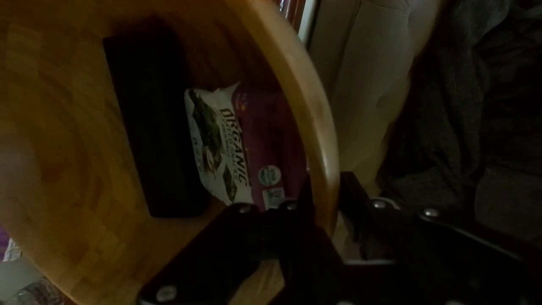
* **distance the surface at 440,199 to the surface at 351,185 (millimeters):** 683
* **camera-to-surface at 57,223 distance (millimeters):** 248
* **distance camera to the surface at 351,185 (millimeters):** 139
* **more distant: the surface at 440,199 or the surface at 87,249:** surface at 440,199
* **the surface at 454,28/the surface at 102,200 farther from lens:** surface at 454,28
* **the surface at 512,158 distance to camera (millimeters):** 688
